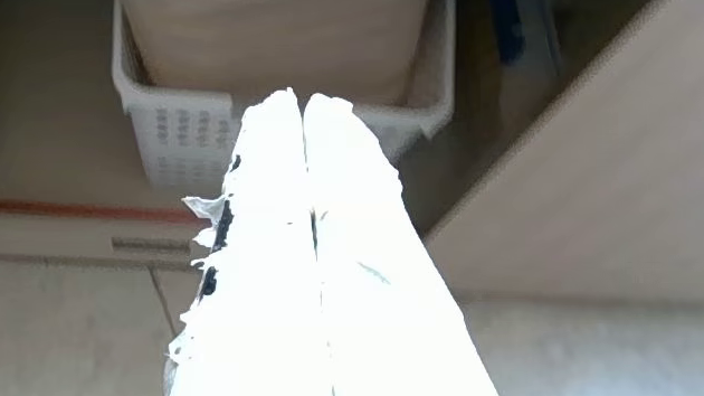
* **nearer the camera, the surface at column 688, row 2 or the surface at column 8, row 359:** The surface at column 688, row 2
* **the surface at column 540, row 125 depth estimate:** 17.2 inches
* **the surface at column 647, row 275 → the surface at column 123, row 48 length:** 20.6 inches
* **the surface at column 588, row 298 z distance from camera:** 33.6 inches
